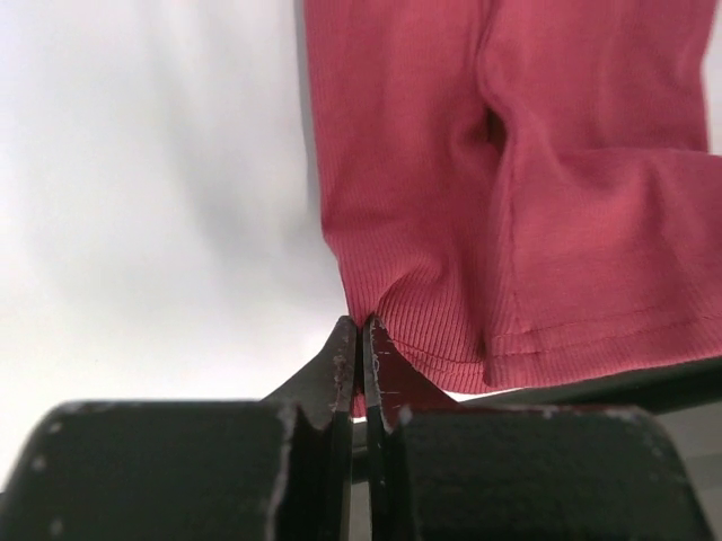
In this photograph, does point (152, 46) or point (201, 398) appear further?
point (201, 398)

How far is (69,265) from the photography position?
0.172 m

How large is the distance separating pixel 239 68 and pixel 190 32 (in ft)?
0.065

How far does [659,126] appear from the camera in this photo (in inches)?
6.62

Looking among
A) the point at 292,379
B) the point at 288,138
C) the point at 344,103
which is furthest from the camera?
the point at 288,138

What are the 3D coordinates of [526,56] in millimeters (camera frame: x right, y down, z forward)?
(58, -74, 151)

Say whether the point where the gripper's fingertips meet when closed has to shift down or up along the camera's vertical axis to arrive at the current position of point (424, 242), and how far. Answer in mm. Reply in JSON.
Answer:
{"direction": "up", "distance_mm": 27}

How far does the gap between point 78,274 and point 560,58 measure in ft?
0.659

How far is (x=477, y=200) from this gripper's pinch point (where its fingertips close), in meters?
0.060

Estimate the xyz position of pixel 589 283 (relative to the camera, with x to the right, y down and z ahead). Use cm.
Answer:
(8.3, 0.5, 15.8)

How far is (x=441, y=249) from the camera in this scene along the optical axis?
151mm

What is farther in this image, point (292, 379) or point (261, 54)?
point (261, 54)

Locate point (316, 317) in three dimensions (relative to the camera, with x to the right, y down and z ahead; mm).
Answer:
(-19, 21, 192)

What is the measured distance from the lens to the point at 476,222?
153 millimetres

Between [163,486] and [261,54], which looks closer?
[163,486]

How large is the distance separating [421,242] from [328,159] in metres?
0.042

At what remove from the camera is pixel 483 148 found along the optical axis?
0.155 metres

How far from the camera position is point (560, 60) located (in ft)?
0.514

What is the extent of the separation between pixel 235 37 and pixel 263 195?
0.186 feet

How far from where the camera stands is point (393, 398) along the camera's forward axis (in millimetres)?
80

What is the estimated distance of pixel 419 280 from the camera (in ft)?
0.480

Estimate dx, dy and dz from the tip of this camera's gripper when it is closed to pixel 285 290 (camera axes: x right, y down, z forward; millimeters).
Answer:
(-30, -9, 37)

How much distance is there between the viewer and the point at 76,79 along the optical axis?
0.153m

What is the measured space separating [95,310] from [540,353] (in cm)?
17.5

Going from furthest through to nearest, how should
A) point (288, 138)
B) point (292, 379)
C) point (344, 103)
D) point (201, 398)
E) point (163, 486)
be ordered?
point (201, 398) > point (288, 138) > point (344, 103) > point (292, 379) > point (163, 486)

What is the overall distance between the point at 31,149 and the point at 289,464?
0.177m

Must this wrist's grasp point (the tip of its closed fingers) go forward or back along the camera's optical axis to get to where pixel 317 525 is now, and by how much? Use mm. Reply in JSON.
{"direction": "back", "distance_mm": 94}
